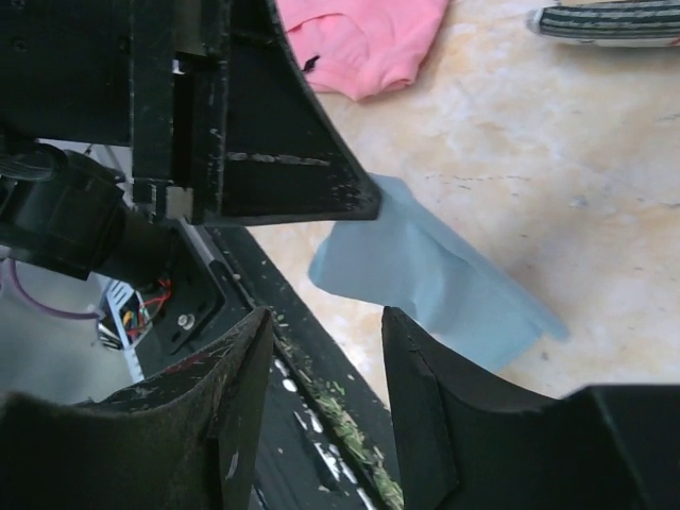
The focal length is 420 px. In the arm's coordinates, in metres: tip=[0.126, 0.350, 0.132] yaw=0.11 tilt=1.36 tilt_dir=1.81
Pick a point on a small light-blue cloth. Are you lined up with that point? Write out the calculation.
Small light-blue cloth: pixel (402, 260)
Going straight down, the gripper lands at: (434, 371)
Gap right in the image ≈ 0.009 m (as if seen from straight overhead; perspective puts the point's pixel left of the landing spot)
Gap up in the image ≈ 0.042 m
Image right, in the arm's axes = (cos(yaw), sin(yaw)) = (cos(0.11), sin(0.11)) = (0.994, 0.110)
Image up, in the arm's axes = (-sin(yaw), cos(yaw)) = (-0.110, 0.994)
Move = gap right × image right + gap up × image up = 0.009 × (0.994, 0.110) + 0.042 × (-0.110, 0.994) = (0.004, 0.043) m
Target = tip + move = (0.126, 0.350) + (0.004, 0.043) = (0.130, 0.393) m
Distance to move = √(0.004² + 0.043²) = 0.043 m
Lined up (within 0.02 m)? 0.043 ≥ 0.02, so no
